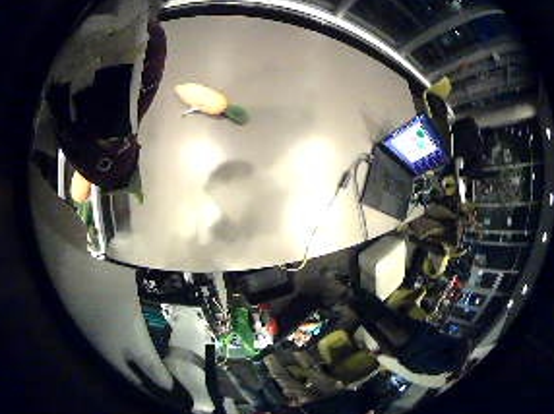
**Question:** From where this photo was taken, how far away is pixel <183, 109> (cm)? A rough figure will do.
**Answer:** approximately 31 centimetres

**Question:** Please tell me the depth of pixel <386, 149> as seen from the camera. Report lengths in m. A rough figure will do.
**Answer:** approximately 0.46 metres

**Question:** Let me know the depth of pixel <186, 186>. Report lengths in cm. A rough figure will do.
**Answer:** approximately 35 centimetres

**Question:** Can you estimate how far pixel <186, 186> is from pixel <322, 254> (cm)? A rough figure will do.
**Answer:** approximately 46 centimetres

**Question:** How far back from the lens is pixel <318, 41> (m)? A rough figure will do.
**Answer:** approximately 0.34 metres

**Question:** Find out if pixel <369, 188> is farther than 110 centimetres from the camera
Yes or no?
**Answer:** no

